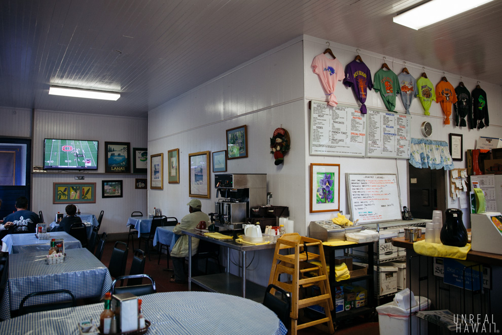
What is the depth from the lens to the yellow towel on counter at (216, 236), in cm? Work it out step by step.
Edge pixels: (206, 232), (232, 239)
Actual span across the view ≈ 35.1 cm
Span in pixels = √((232 − 206)² + (239 − 232)²) = 27 px
Focal length ≈ 350 px
Distance = focal length × actual span ÷ span in pixels = 350 × 35.1 ÷ 27 = 455.0 cm
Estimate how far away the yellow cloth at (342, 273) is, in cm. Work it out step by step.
Edge pixels: (342, 263), (346, 279)
Actual span across the view ≈ 19.3 cm
Span in pixels = √((346 − 342)² + (279 − 263)²) = 16 px
Distance = focal length × actual span ÷ span in pixels = 350 × 19.3 ÷ 16 = 422.2 cm
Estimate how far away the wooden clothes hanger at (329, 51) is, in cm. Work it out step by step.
Edge pixels: (326, 42), (334, 59)
Actual span across the view ≈ 24.6 cm
Span in pixels = √((334 − 326)² + (59 − 42)²) = 19 px
Distance = focal length × actual span ÷ span in pixels = 350 × 24.6 ÷ 19 = 453.2 cm
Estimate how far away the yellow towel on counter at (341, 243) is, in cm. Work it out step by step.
Edge pixels: (323, 244), (355, 242)
Actual span across the view ≈ 36.5 cm
Span in pixels = √((355 − 323)² + (244 − 242)²) = 32 px
Distance = focal length × actual span ÷ span in pixels = 350 × 36.5 ÷ 32 = 399.2 cm
